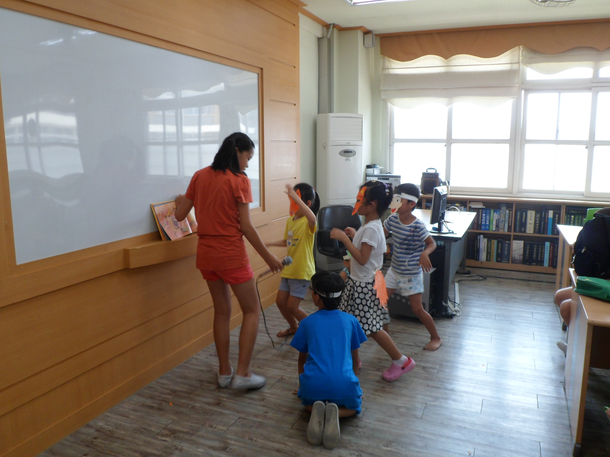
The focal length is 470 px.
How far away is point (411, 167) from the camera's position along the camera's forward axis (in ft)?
20.9

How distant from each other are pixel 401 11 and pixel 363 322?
11.8ft

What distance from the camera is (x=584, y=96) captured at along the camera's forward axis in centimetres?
551

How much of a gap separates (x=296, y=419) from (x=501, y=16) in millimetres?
4786

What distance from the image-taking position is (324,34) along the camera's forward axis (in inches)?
219

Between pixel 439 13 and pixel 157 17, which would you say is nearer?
pixel 157 17

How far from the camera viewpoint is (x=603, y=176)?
5.57 meters

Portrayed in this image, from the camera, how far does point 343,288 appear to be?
95.0 inches

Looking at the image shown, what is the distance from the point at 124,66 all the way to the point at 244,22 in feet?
4.52

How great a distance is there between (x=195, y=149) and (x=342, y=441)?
1.97 m

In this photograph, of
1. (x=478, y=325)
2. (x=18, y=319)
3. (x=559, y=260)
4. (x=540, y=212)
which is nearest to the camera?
(x=18, y=319)

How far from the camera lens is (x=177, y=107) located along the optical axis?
9.52 feet

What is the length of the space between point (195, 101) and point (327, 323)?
1.70 m

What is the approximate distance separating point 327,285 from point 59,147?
1410mm

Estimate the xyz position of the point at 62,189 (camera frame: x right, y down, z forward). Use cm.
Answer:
(-112, -18, 218)

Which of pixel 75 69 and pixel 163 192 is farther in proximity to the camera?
pixel 163 192

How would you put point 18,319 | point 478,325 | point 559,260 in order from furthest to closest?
point 559,260, point 478,325, point 18,319

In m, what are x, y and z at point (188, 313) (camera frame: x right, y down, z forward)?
(-0.78, 0.57, 3.15)

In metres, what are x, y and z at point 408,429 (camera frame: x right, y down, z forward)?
(0.52, 1.00, 2.34)

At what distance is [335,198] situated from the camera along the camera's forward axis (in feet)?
18.0

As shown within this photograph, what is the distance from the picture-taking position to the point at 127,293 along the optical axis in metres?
2.60

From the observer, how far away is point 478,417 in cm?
244

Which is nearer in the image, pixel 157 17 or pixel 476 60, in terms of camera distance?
pixel 157 17
